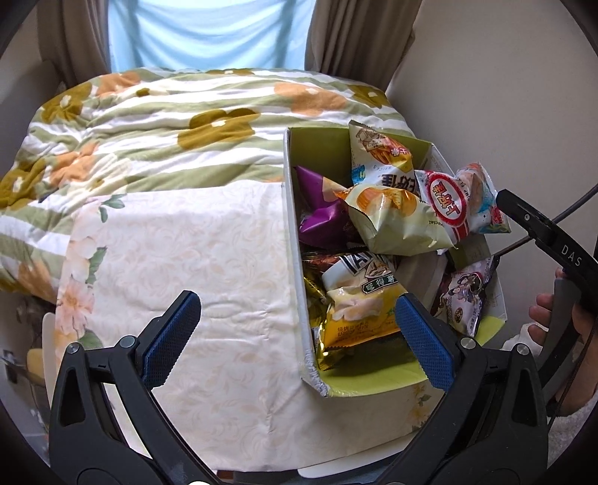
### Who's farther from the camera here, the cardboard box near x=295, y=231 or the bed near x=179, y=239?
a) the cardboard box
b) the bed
b) the bed

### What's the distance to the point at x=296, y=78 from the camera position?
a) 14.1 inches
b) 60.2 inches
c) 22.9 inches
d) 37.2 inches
d) 37.2 inches

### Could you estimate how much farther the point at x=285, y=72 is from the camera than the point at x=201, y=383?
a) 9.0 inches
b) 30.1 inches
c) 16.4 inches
b) 30.1 inches

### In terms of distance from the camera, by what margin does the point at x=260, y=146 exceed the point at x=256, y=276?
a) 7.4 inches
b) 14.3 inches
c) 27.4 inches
b) 14.3 inches

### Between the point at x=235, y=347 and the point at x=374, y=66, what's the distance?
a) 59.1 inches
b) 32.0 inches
a) 59.1 inches

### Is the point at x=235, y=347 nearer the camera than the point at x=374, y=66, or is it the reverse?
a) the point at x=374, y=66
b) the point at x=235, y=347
b) the point at x=235, y=347

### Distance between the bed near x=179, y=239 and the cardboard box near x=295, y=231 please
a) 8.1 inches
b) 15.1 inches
a) 8.1 inches

